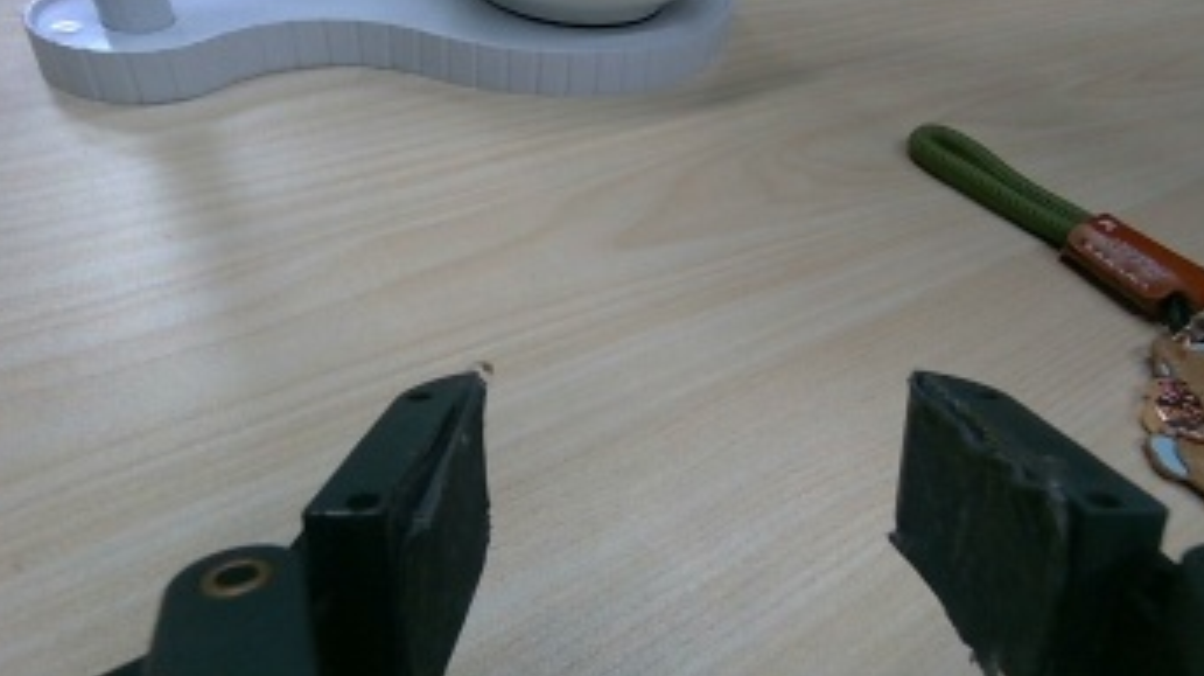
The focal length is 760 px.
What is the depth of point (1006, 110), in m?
0.306
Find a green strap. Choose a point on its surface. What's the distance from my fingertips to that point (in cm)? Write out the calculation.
Where the fingertips would meet: at (698, 422), depth ≈ 11.4 cm
Green strap: at (946, 152), depth ≈ 25.7 cm
Ahead = object depth − fingertip depth = 25.7 − 11.4 = 14.3 cm
Right of the fingertips ≈ 9.7 cm
Down from the fingertips ≈ -8.2 cm
Distance = √(ahead² + right² + down²) = √(14.3² + 9.7² + (-8.2)²) = 19.1 cm
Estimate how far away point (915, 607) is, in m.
0.142
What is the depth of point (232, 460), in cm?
14.3
